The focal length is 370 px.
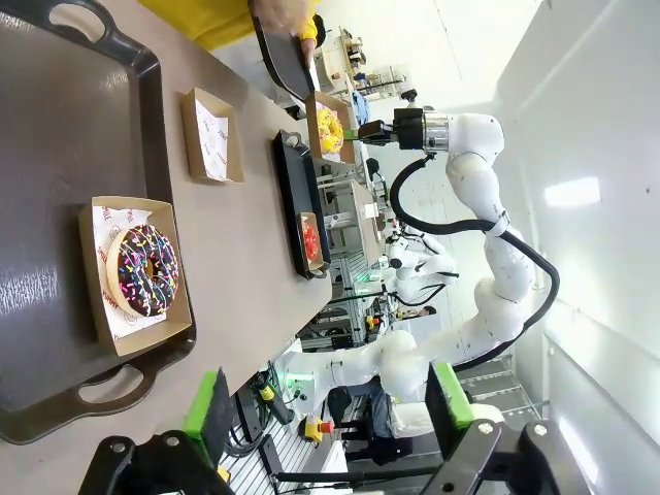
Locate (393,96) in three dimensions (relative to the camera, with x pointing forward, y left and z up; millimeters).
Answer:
(4617, -846, 2071)

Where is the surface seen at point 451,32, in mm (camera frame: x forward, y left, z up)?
(3534, -1363, 2469)

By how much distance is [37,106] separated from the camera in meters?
0.253

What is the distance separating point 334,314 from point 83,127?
98.33 inches

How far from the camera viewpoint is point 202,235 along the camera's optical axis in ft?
1.742

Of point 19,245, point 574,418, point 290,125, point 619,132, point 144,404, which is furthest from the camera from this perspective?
point 574,418

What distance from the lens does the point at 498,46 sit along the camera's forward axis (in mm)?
3564

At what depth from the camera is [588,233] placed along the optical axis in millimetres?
2788

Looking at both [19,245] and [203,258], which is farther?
[203,258]

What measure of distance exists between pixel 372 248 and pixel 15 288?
9.311 ft

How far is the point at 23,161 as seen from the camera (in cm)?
23.9

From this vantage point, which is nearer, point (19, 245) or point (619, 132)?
point (19, 245)

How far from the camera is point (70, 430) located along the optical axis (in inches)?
9.54

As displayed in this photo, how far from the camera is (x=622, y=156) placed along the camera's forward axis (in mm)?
2143

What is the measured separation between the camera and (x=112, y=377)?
307 mm

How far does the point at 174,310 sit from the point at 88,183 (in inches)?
6.69

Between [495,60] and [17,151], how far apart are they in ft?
15.632

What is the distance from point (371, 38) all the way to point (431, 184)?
2.105m

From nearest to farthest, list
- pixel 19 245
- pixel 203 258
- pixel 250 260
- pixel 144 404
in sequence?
pixel 19 245
pixel 144 404
pixel 203 258
pixel 250 260

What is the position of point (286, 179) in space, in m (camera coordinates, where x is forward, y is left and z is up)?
(0.884, 0.104, 0.175)

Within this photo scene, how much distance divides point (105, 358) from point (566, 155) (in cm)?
376.8

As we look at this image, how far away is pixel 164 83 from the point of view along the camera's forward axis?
18.55 inches

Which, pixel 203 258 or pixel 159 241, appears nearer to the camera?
pixel 159 241
